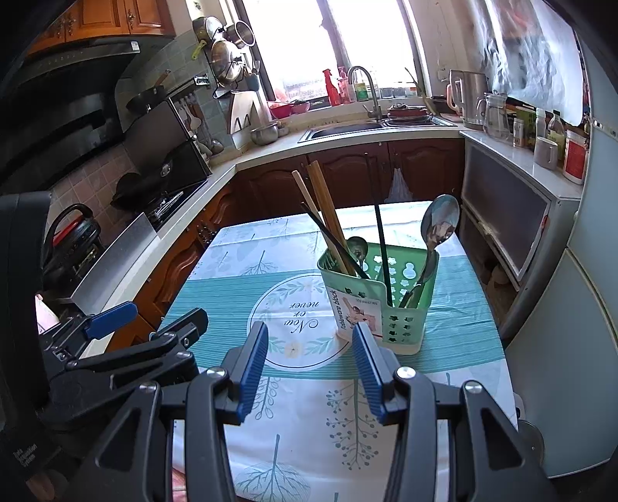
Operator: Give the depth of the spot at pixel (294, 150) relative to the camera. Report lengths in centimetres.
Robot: 90.0 centimetres
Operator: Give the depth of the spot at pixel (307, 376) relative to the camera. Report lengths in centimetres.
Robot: 28.5 centimetres
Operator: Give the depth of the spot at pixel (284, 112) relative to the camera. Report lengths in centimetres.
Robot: 119.9 centimetres
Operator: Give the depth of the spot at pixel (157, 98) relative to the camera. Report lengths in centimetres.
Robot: 70.1 centimetres
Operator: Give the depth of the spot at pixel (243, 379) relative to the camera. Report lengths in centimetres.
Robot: 7.6 centimetres
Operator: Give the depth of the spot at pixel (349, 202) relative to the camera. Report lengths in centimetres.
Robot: 102.3 centimetres
